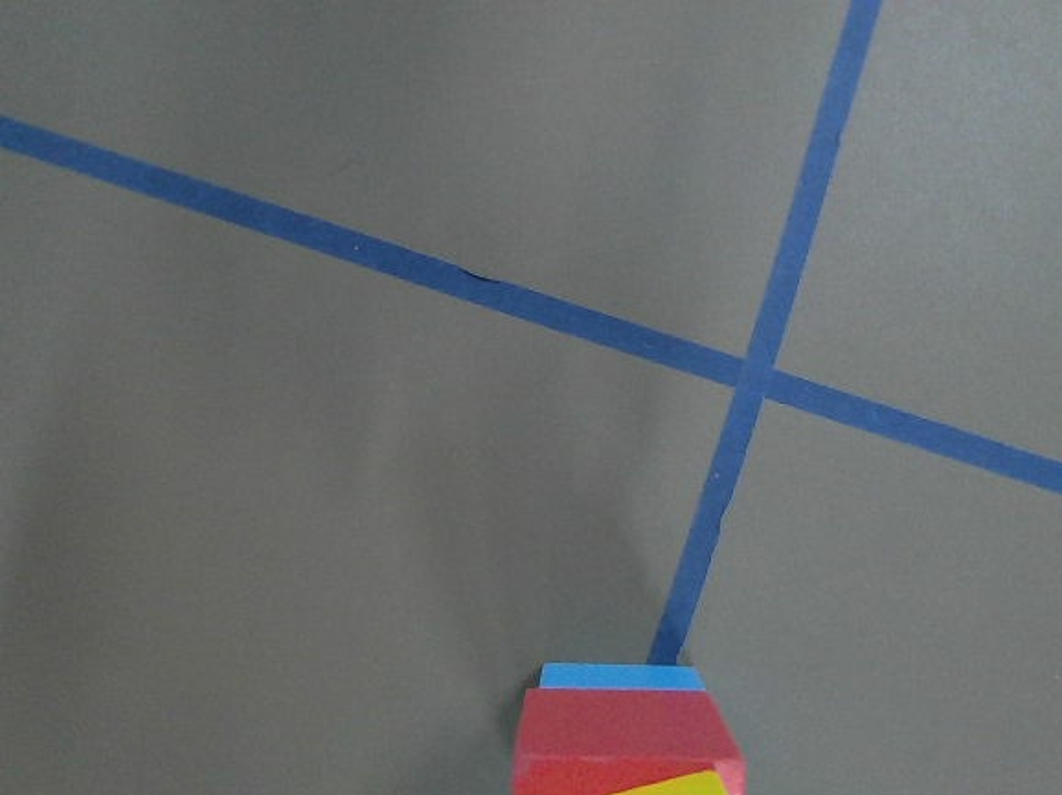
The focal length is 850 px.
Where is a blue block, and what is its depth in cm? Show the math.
Pixel: (557, 674)
Edges: (541, 675), (701, 678)
Span in the image = √((701 - 541)² + (678 - 675)²) = 160 px
True span ≈ 5.0 cm
Depth = focal length · true span / span in the image = 850 · 5.0 / 160 = 26.6 cm
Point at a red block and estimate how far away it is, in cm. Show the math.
Pixel: (590, 757)
Edges: (515, 753), (739, 751)
Span in the image = √((739 - 515)² + (753 - 751)²) = 224 px
True span ≈ 5.3 cm
Depth = focal length · true span / span in the image = 850 · 5.3 / 224 = 20.1 cm
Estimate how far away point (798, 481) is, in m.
0.277
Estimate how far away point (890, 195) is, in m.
0.277
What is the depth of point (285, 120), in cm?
27.3
